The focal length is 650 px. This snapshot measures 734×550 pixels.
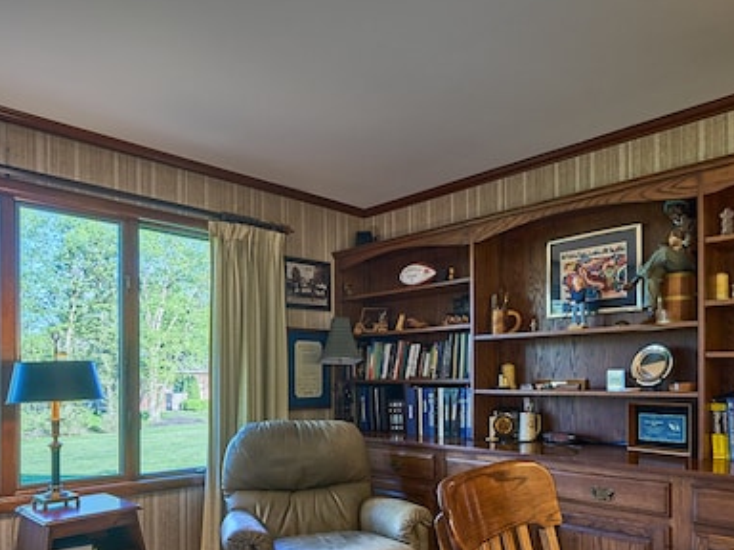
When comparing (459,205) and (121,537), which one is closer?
(121,537)

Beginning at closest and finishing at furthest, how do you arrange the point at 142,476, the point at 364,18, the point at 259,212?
the point at 364,18 < the point at 142,476 < the point at 259,212

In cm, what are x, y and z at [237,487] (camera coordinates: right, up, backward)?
(-63, -105, -320)

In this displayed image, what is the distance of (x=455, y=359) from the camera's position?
396 cm

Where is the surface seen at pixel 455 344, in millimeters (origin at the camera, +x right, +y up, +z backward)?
(547, -428, -3965)

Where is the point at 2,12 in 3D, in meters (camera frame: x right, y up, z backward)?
(-1.27, 0.92, -2.28)

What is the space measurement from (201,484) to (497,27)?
9.76 feet

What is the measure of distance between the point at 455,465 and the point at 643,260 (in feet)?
4.71

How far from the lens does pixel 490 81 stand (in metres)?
2.80

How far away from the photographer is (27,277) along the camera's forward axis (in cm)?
330

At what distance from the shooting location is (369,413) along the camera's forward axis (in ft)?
14.5

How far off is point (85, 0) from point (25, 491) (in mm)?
2314

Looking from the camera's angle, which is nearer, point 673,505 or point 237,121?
point 673,505

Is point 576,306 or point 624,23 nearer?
point 624,23

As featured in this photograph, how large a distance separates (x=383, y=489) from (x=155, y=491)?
129 centimetres

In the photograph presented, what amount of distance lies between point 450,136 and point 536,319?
1166 millimetres

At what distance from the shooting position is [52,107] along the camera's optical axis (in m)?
3.13

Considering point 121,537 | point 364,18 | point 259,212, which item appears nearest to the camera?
point 364,18

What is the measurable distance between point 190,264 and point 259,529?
181 cm

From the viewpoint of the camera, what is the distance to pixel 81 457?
134 inches

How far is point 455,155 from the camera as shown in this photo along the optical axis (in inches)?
148

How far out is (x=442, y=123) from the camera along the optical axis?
3.29 metres

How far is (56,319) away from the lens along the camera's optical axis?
3.37 m
